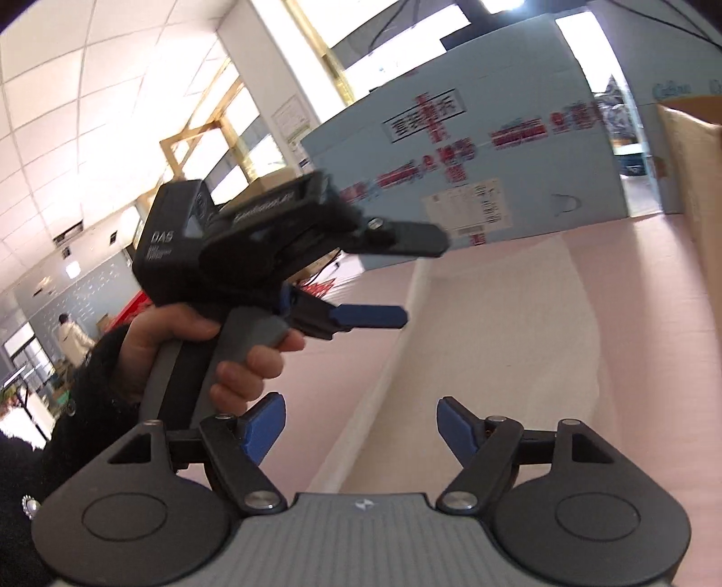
In terms of distance to the camera, between point (145, 100) and point (376, 263) the larger belongs to point (145, 100).
The image puts point (218, 76) at a depth of 240.9 centimeters.
The camera is separated from point (615, 298) by 22.3 centimeters.
Point (238, 234) has a depth from the camera of 14.2 centimeters.
The camera sees point (318, 367) at a depth of 37.4 centimeters.
Point (322, 310) lies at roughly 24.3 centimeters from the camera.
